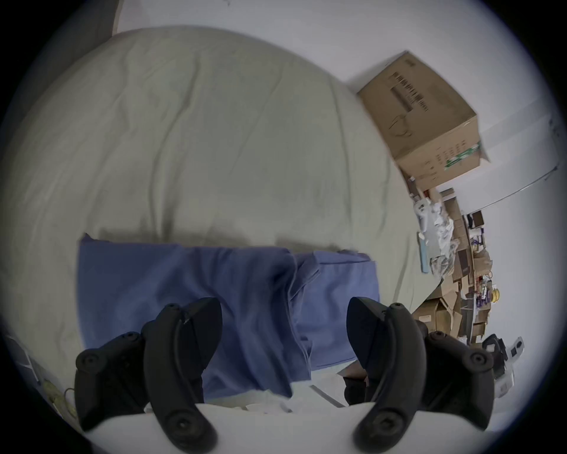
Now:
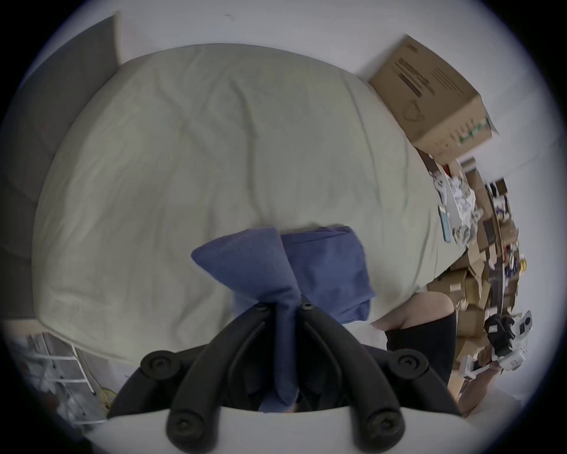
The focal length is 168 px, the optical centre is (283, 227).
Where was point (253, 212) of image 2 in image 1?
[147, 203]
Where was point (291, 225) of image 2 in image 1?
[200, 233]
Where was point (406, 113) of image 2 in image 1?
[392, 128]
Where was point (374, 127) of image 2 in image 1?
[355, 132]
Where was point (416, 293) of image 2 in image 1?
hidden
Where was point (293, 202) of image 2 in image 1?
[214, 196]
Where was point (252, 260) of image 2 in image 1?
moved
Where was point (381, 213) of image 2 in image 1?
[352, 231]
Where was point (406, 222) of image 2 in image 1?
[383, 246]
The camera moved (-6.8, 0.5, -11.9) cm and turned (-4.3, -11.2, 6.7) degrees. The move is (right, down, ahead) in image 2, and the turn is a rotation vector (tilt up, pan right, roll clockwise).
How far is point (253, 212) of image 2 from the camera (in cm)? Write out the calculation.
Match in image 1: (147, 203)
Lens distortion: too large to triangulate
Depth ≈ 28.7 cm
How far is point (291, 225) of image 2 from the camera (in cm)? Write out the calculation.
Match in image 1: (200, 233)
Lens distortion: too large to triangulate
Depth ≈ 30.1 cm
